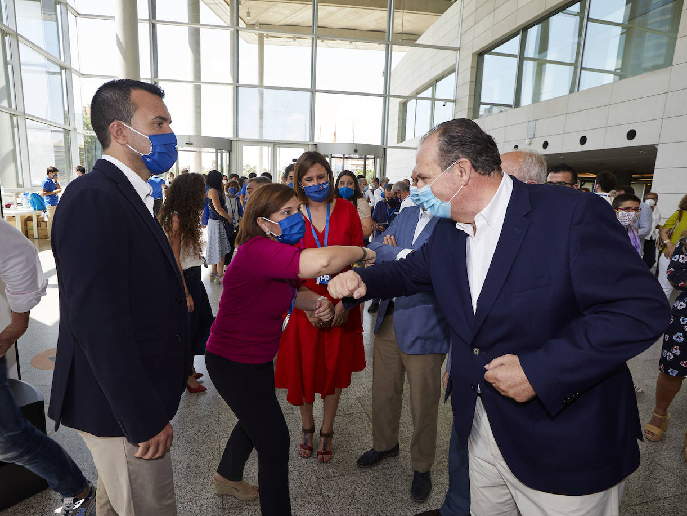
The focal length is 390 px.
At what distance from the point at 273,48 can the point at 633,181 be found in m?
15.3

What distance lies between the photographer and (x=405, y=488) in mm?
2374

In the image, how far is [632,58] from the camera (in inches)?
347

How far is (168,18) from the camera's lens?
12.7 m

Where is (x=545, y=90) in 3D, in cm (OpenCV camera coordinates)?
(560, -464, 1119)

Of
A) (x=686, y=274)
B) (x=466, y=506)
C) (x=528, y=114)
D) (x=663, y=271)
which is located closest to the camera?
(x=466, y=506)

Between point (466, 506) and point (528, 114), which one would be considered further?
point (528, 114)

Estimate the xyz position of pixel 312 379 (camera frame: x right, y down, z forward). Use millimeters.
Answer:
(-195, 753, 2446)

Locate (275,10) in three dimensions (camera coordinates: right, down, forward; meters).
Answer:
(-2.39, -8.63, 13.69)

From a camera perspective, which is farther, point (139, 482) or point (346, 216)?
point (346, 216)

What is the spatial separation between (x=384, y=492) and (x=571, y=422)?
1519 millimetres

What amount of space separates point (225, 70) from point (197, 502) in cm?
1393

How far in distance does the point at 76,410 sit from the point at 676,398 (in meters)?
4.58

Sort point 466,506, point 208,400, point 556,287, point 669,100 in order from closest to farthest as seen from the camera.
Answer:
point 556,287
point 466,506
point 208,400
point 669,100

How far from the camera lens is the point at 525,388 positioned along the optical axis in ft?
3.63

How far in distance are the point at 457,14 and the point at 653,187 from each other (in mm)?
9955

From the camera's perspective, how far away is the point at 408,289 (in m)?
1.70

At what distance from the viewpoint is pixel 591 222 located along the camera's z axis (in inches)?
43.6

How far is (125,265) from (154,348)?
0.98ft

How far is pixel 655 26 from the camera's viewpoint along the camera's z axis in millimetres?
8240

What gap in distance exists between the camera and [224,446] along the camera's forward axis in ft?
8.72

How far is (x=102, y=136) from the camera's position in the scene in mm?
1356

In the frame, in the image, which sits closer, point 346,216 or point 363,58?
point 346,216
